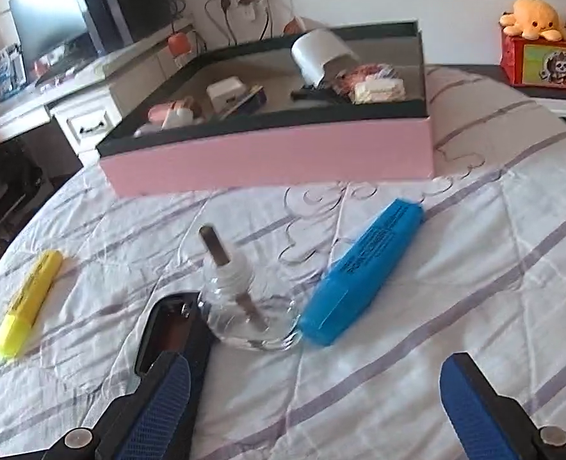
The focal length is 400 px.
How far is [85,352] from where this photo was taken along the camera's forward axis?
0.218 m

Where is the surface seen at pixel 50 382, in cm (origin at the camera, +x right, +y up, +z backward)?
(-15.0, -9.2, -20.5)

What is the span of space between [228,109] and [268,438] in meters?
0.312

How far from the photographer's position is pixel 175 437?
155 millimetres

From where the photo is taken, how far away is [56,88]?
106.8cm

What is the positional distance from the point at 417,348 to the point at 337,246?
84 millimetres

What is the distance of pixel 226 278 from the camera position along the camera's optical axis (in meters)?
0.175

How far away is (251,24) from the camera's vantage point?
1.305 meters

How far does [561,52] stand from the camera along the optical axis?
855 millimetres

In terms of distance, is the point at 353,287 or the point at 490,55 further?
the point at 490,55

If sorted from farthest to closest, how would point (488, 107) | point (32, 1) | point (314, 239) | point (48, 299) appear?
point (32, 1) → point (488, 107) → point (48, 299) → point (314, 239)

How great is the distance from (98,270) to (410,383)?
0.235 metres

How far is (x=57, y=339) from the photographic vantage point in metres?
0.232

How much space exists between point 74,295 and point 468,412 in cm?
27.2

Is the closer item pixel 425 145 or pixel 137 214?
pixel 425 145

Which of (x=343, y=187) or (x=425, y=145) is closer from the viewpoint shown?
(x=425, y=145)

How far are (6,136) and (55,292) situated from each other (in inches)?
55.71

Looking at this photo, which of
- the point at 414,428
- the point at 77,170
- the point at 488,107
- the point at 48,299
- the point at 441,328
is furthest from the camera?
the point at 77,170

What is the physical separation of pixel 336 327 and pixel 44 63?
208.9 centimetres

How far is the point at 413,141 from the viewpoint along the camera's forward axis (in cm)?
24.3

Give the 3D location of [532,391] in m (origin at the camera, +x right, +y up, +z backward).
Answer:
(0.104, -0.067, -0.131)

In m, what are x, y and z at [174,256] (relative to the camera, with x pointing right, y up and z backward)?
(-0.075, -0.018, -0.266)

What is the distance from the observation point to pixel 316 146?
10.51 inches
